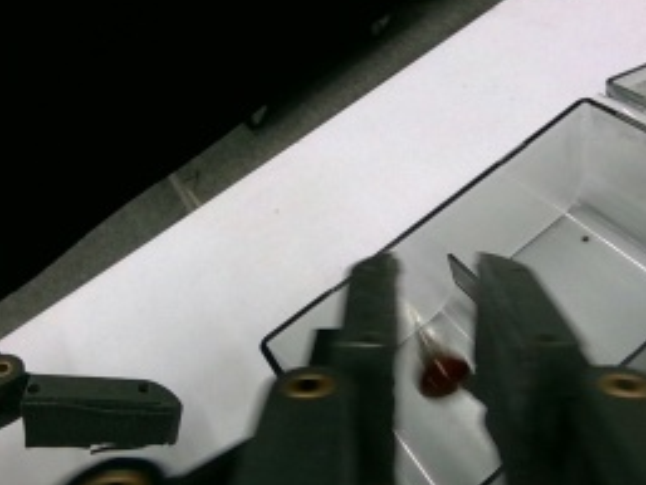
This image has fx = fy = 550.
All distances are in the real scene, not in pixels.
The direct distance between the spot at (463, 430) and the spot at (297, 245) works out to 107 mm.
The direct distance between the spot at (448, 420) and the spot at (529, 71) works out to 165 mm.
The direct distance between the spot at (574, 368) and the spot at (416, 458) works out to 100 mm.
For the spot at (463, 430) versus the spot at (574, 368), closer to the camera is the spot at (574, 368).
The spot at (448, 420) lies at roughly 160 mm from the camera.
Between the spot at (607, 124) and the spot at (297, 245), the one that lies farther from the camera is the spot at (297, 245).
